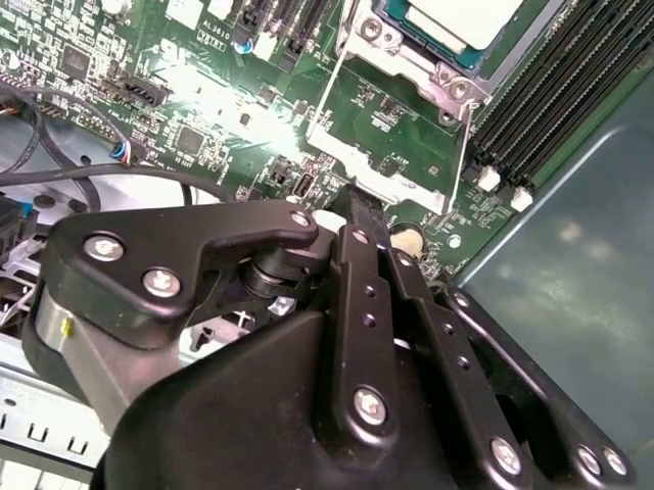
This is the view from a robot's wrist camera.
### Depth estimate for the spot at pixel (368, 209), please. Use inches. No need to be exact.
6 inches

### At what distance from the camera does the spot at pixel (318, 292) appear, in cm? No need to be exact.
12 centimetres

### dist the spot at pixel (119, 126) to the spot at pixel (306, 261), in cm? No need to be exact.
14 centimetres

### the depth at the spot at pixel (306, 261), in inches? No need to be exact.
5 inches

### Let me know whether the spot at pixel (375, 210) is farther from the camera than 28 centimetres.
no

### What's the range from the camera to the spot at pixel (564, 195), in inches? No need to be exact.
8 inches

